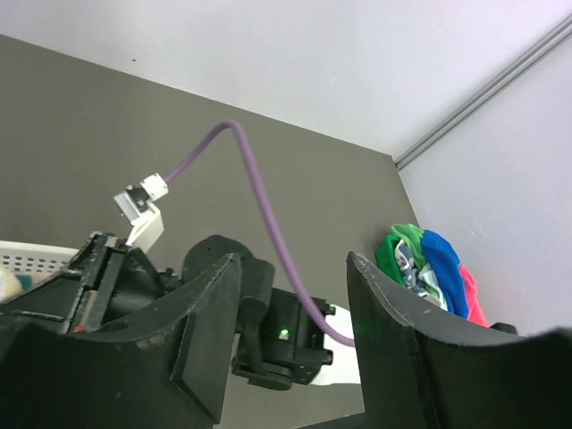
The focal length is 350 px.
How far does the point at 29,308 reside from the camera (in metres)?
0.281

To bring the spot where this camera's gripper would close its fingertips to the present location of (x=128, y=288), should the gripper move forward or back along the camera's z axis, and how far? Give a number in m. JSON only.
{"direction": "forward", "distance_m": 0.147}

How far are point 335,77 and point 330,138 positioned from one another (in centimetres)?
20.7

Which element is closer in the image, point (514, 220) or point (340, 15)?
point (340, 15)

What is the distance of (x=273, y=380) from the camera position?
300 millimetres

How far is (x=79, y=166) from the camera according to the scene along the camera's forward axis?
57.7cm

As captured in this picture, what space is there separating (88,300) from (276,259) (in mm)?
432

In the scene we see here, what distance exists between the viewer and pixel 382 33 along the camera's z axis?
2.511ft

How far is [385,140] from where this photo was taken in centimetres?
109.9

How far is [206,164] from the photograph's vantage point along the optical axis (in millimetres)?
723

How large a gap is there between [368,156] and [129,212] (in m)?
0.872

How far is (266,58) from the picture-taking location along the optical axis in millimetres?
771

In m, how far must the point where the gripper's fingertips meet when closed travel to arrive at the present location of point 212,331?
0.057

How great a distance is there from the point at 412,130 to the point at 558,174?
15.96 inches

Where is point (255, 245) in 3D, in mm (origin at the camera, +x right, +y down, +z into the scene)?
(-70, 59, 687)

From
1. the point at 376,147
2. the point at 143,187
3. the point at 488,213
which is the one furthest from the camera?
the point at 376,147

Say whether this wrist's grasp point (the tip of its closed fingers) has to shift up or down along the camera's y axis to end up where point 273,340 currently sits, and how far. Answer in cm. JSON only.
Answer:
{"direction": "down", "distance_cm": 9.1}

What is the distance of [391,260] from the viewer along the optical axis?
807mm

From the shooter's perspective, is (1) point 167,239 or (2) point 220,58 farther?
(2) point 220,58

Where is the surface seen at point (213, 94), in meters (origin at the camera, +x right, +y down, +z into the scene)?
(-0.184, -0.287, 0.826)

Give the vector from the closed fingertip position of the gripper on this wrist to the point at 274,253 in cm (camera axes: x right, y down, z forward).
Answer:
(-3.2, 5.7, 55.1)

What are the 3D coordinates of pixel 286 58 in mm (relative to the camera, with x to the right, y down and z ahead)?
(-9, -351, 780)

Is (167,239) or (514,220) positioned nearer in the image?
(167,239)

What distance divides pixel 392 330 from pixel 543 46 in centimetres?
107.4

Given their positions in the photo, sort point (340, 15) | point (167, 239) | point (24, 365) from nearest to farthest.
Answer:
1. point (24, 365)
2. point (167, 239)
3. point (340, 15)

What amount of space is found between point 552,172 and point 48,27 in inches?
43.53

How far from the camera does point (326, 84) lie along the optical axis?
864 mm
